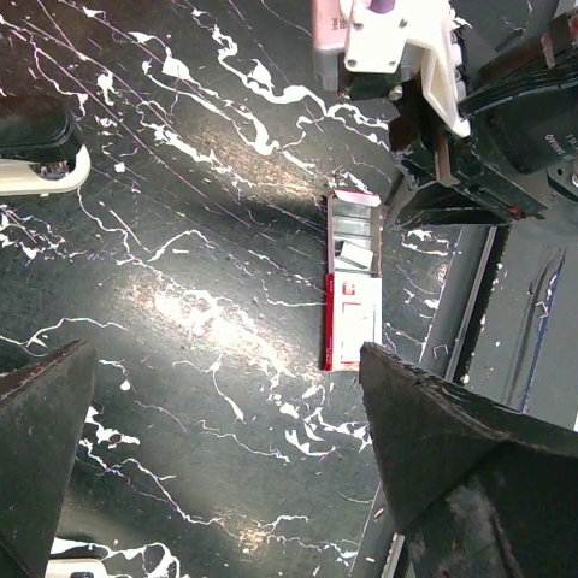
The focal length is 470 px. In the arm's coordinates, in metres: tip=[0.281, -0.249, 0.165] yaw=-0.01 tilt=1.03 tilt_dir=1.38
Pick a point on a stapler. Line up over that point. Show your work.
Stapler: at (7, 145)
Going straight down, the gripper lands at: (154, 355)
Error right in the image ≈ -0.083 m
Error up in the image ≈ 0.099 m
Image right, in the arm's axes = (cos(yaw), sin(yaw)) = (cos(-0.01), sin(-0.01)) = (1.000, -0.010)
Image up, in the arm's axes = (-sin(yaw), cos(yaw)) = (0.010, 1.000)
Move = error right · image right + error up · image up = -0.083 · (1.000, -0.010) + 0.099 · (0.010, 1.000) = (-0.082, 0.100) m
New position = tip + move = (0.281, -0.249) + (-0.082, 0.100) = (0.199, -0.149) m
Length of the move = √((-0.082)² + 0.100²) = 0.129 m
Lined up before the move (within 0.02 m)? 0.129 ≥ 0.02, so no
